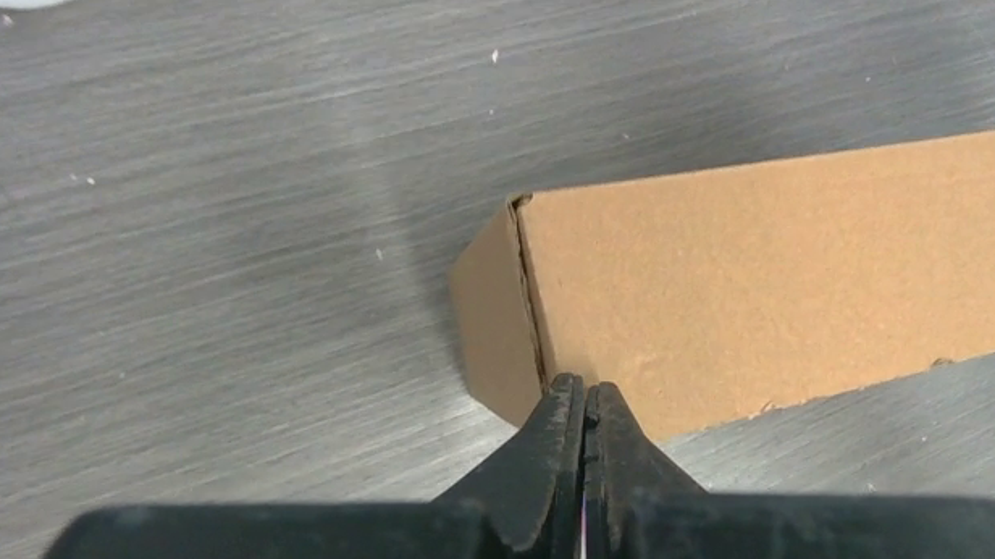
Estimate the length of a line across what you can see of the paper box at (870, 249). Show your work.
Physical size ≈ 6.1 cm
Edges: (857, 150), (888, 381)
Size in the image = √((888 - 857)² + (381 - 150)²) = 233 px
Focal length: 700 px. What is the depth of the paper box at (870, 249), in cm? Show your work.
Depth = focal length · physical size / size in the image = 700 · 6.1 / 233 = 18.3 cm
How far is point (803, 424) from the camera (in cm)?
38.1
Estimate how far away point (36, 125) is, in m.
0.29
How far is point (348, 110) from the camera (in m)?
0.32
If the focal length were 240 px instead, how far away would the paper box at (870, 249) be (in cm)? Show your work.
Depth = focal length · physical size / size in the image = 240 · 6.1 / 233 = 6.3 cm
